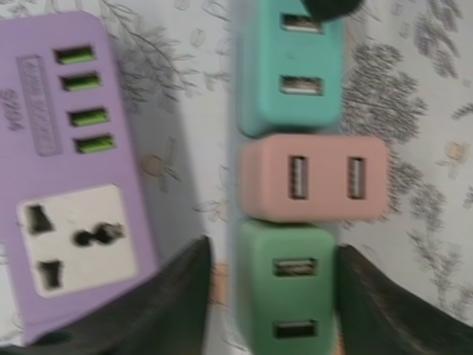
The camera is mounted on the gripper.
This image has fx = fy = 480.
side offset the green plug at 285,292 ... Right: 0.004 m
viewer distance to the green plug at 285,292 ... 0.138 m
